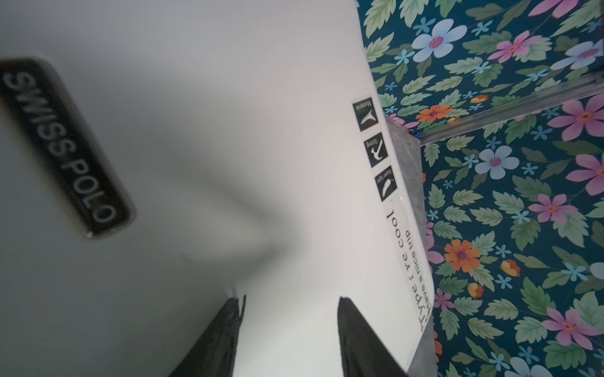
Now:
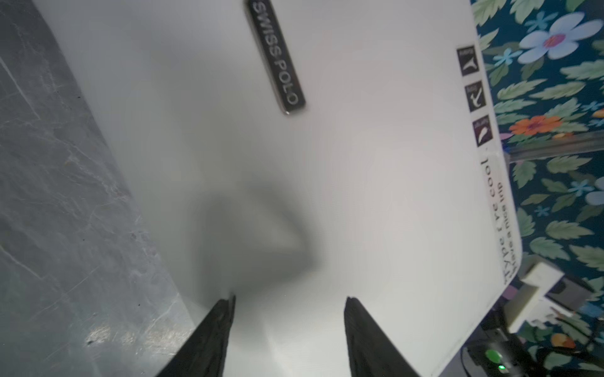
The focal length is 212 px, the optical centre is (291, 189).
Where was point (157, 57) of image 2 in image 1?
out of view
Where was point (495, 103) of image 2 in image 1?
[403, 96]
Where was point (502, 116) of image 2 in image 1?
[409, 108]
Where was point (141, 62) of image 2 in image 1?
out of view
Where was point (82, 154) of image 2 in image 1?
out of view
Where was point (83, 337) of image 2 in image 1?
out of view
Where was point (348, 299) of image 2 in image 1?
on the gripper
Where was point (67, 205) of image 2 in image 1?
out of view
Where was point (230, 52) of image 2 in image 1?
out of view
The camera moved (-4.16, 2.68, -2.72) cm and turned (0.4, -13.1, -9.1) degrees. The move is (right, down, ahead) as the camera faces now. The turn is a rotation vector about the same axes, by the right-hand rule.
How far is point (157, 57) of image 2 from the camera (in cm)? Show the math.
Same point in image 1: out of view, so can't triangulate
Depth by eye: about 8.7 cm
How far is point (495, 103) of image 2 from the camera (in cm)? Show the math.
Same point in image 1: (403, 96)
Lens distortion: small
Without the rotation = (403, 96) rotated by (-0.4, 13.1, 9.1) degrees = (491, 108)
Shift in y = 108 - 103 = 5 px, too small to triangulate
Depth by eye: about 52.8 cm
